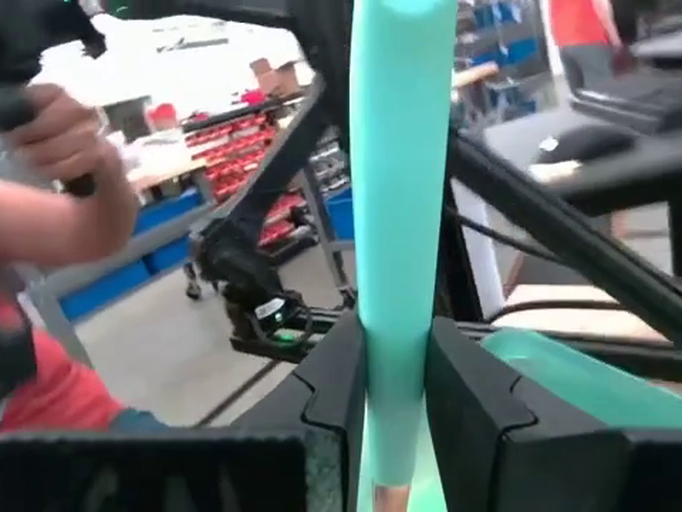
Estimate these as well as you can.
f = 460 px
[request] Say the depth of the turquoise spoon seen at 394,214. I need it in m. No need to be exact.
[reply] About 0.08 meters.
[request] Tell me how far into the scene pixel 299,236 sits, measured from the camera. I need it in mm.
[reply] About 3357 millimeters.
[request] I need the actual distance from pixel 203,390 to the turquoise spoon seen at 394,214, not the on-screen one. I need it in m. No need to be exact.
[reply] About 2.17 meters.
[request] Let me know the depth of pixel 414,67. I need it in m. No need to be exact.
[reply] About 0.07 meters.
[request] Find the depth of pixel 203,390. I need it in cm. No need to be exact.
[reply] About 207 centimeters.
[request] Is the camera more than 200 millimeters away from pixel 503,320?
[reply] Yes.
